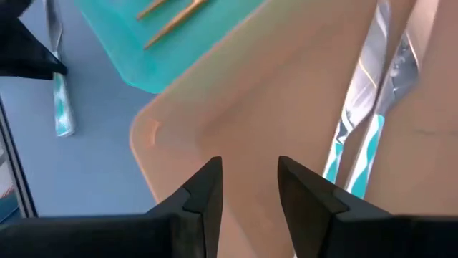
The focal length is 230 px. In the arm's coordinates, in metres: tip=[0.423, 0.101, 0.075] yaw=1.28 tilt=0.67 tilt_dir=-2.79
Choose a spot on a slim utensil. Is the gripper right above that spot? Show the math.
Slim utensil: at (363, 89)
Going straight down, the gripper lands at: (286, 168)
Gap right in the picture ≈ 0.057 m
Gap up in the picture ≈ 0.057 m
Picture right, in the arm's axes = (cos(yaw), sin(yaw)) = (cos(1.28), sin(1.28)) = (0.287, 0.958)
Picture up, in the arm's axes = (-sin(yaw), cos(yaw)) = (-0.958, 0.287)
Move = gap right · picture right + gap up · picture up = 0.057 · (0.287, 0.958) + 0.057 · (-0.958, 0.287) = (-0.038, 0.071) m
Target = tip + move = (0.423, 0.101) + (-0.038, 0.071) = (0.385, 0.172) m
Length of the move = √((-0.038)² + 0.071²) = 0.081 m
Lined up (within 0.02 m)? 0.081 ≥ 0.02, so no
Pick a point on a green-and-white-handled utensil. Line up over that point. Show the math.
Green-and-white-handled utensil: at (401, 77)
Going straight down, the gripper lands at: (286, 168)
Gap right in the picture ≈ 0.081 m
Gap up in the picture ≈ 0.062 m
Picture right, in the arm's axes = (cos(yaw), sin(yaw)) = (cos(1.28), sin(1.28)) = (0.287, 0.958)
Picture up, in the arm's axes = (-sin(yaw), cos(yaw)) = (-0.958, 0.287)
Move = gap right · picture right + gap up · picture up = 0.081 · (0.287, 0.958) + 0.062 · (-0.958, 0.287) = (-0.036, 0.095) m
Target = tip + move = (0.423, 0.101) + (-0.036, 0.095) = (0.387, 0.196) m
Length of the move = √((-0.036)² + 0.095²) = 0.102 m
Already lined up (within 0.02 m)? 0.102 ≥ 0.02, so no
